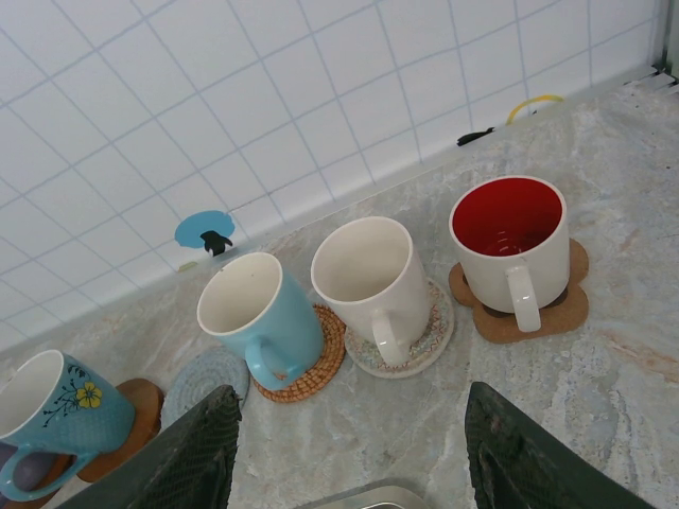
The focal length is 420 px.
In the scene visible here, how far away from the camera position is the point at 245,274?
373 millimetres

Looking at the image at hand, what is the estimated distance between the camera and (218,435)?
81 millimetres

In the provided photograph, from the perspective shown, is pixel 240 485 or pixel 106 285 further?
pixel 106 285

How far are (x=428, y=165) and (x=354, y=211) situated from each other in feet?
0.384

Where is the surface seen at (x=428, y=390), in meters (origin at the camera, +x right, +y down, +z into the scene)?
(0.069, 0.111, 0.340)

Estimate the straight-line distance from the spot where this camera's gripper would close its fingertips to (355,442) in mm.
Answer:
269

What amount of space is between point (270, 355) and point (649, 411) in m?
0.269

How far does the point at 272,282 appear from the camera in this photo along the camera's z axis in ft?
1.219

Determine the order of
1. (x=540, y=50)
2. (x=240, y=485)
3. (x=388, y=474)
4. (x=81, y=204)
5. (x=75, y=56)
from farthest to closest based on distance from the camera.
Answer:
(x=81, y=204) → (x=540, y=50) → (x=75, y=56) → (x=240, y=485) → (x=388, y=474)

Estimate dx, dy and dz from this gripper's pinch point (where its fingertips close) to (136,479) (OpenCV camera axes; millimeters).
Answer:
(-31, -3, -38)

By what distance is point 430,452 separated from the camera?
12.17 inches

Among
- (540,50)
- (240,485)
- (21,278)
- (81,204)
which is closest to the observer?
(240,485)

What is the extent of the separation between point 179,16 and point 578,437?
501 millimetres

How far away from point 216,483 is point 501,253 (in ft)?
1.119

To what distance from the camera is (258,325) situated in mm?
316

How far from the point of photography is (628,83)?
0.483 m

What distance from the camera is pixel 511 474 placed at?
0.070m

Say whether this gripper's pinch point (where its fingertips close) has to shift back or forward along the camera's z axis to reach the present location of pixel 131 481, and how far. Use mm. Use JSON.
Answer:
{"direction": "back", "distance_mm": 38}

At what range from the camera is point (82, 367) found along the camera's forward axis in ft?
1.281

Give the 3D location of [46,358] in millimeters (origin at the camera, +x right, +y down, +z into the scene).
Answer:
(-287, 100, 396)

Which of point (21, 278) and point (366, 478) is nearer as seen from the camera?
point (366, 478)

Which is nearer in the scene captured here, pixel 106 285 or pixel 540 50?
pixel 540 50

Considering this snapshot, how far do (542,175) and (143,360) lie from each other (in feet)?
1.676

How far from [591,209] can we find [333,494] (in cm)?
33.8

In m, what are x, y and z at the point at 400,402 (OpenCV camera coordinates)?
(0.047, 0.122, 0.343)

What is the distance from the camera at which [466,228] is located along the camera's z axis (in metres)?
0.344

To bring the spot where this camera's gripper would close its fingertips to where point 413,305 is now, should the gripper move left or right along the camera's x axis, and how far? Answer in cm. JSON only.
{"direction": "right", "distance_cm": 5.0}
